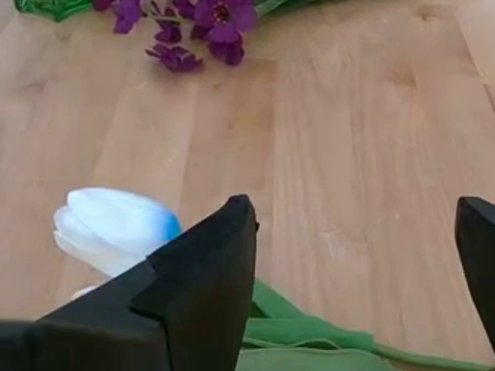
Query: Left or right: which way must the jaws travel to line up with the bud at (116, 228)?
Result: Left.
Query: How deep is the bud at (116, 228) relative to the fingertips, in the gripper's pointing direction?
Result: About 0.06 m.
